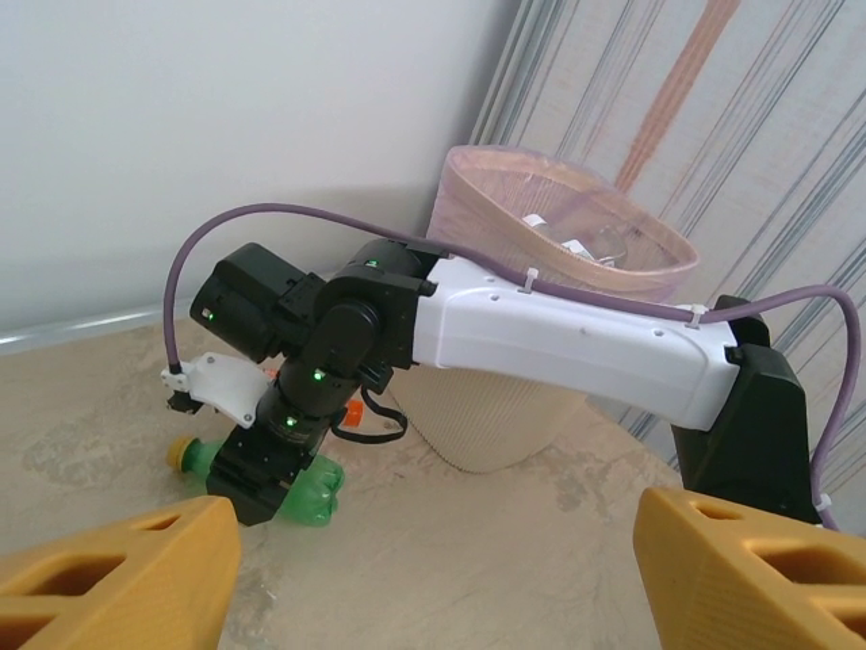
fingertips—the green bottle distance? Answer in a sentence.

The straight-line distance between the gripper tips and the green bottle is 39.9 cm.

